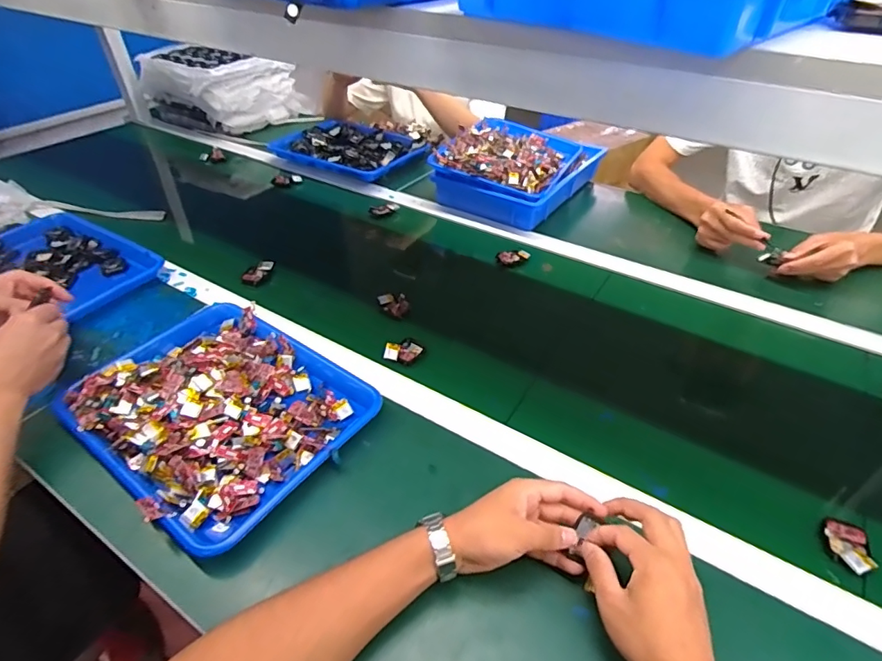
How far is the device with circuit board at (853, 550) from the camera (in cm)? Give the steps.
Edge pixels: (838, 519), (860, 576)
Actual size ≈ 5.9 cm
Size in pixels = √((860 - 838)² + (576 - 519)²) = 61 px
Focal length ≈ 500 px
Depth = focal length · actual size / size in pixels = 500 · 5.9 / 61 = 48.4 cm
